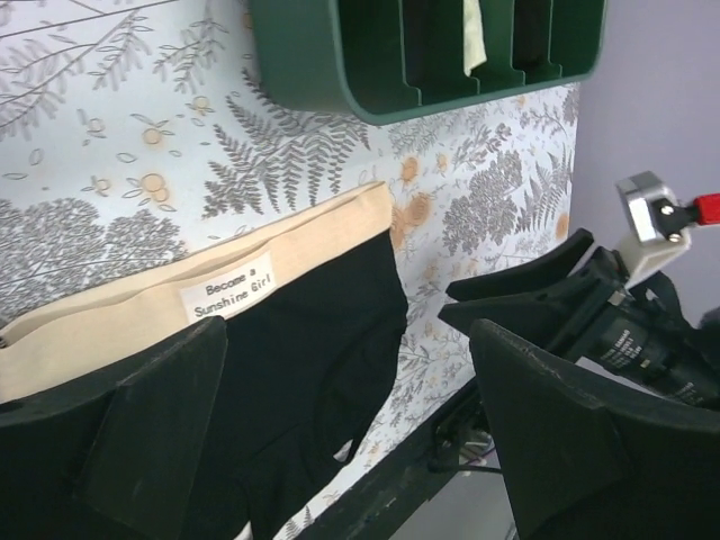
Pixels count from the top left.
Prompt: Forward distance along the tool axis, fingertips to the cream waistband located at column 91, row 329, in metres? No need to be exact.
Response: approx. 0.04 metres

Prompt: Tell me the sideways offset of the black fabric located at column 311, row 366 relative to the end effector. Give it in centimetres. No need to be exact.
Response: 3 centimetres left

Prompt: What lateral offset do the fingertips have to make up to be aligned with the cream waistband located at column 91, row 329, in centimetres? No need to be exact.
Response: 14 centimetres left

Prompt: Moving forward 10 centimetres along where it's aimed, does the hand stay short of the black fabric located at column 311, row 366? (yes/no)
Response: no

